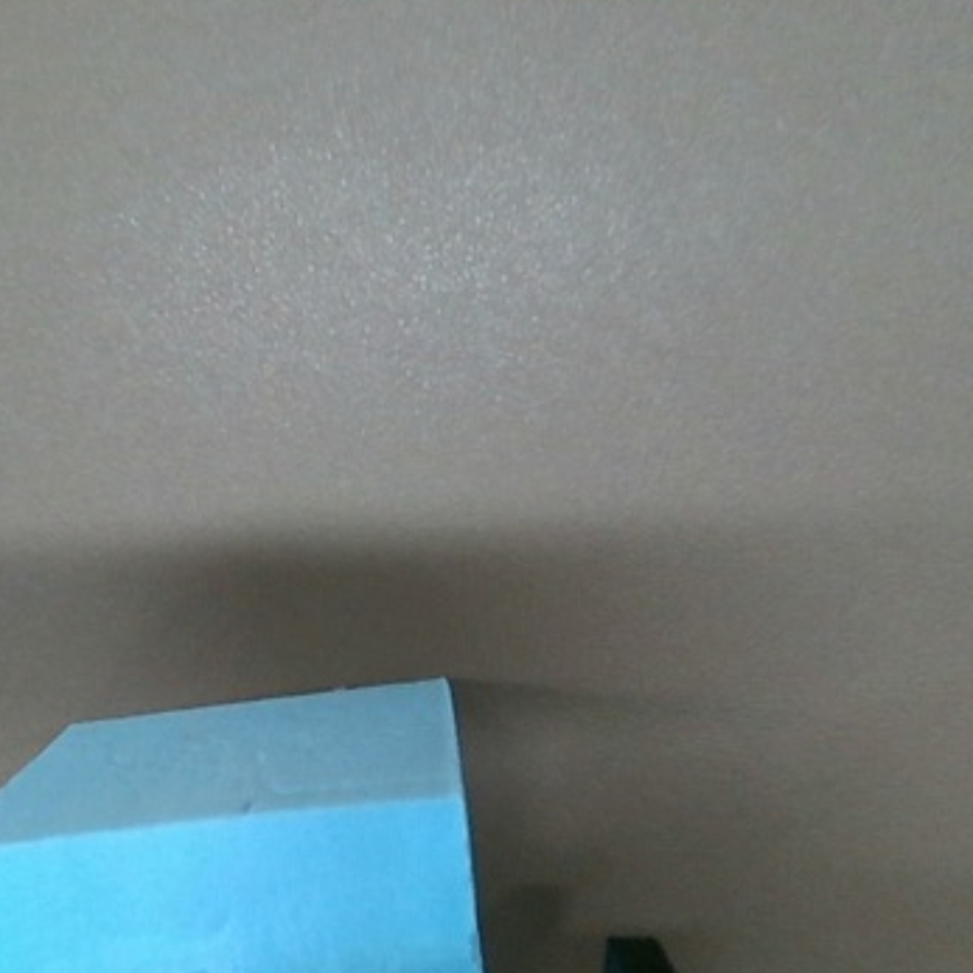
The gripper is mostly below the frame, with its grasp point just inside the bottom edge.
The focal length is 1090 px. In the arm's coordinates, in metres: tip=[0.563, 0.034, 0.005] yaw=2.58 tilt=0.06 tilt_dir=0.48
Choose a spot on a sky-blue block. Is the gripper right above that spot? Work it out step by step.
Sky-blue block: at (206, 918)
Where the gripper would land: (305, 964)
Error right in the image ≈ -0.006 m
Error up in the image ≈ 0.028 m
Image right, in the arm's axes = (cos(yaw), sin(yaw)) = (cos(2.58), sin(2.58)) = (-0.846, 0.533)
Image up, in the arm's axes = (-sin(yaw), cos(yaw)) = (-0.533, -0.846)
Move = error right · image right + error up · image up = -0.006 · (-0.846, 0.533) + 0.028 · (-0.533, -0.846) = (-0.010, -0.027) m
Target = tip + move = (0.563, 0.034) + (-0.010, -0.027) = (0.553, 0.007) m
Distance to move = √((-0.010)² + (-0.027)²) = 0.029 m
Lined up (within 0.02 m)? 0.029 ≥ 0.02, so no
